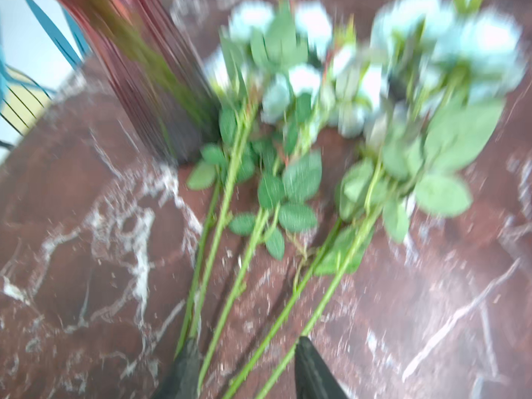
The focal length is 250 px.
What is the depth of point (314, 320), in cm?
23.8
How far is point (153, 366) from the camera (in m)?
0.251
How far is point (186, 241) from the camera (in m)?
0.291
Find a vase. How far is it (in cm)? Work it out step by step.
Position in the image: (151, 75)
Edges: (106, 71), (174, 23)
Apparent size = √((174 − 106)² + (71 − 23)²) = 83 px
Real size ≈ 6.9 cm
Depth = focal length × real size / apparent size = 250 × 6.9 / 83 = 20.8 cm
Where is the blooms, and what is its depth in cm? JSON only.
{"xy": [485, 52], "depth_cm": 20.7}
